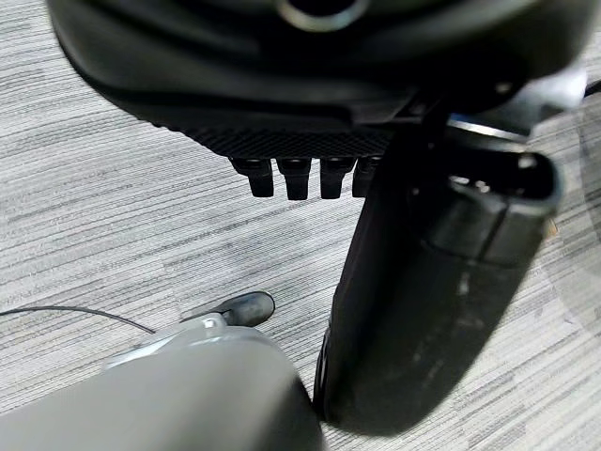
Between the spot at x=102, y=216 and the spot at x=538, y=304, which is further from where the shot was taken? Answer in JSON.
Answer:
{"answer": "spot at x=538, y=304"}
Does the spot at x=166, y=378 appear closer to the camera than the spot at x=143, y=219 in this picture? Answer in JSON.
Answer:
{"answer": true}
what depth is the spot at x=508, y=361 at
Answer in cm. A rough figure will do. Answer in JSON.
Answer:
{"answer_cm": 70}
From where this photo was taken, how far away is the spot at x=292, y=302 (cm)? A rough figure will do. Answer in JSON.
Answer:
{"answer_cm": 60}
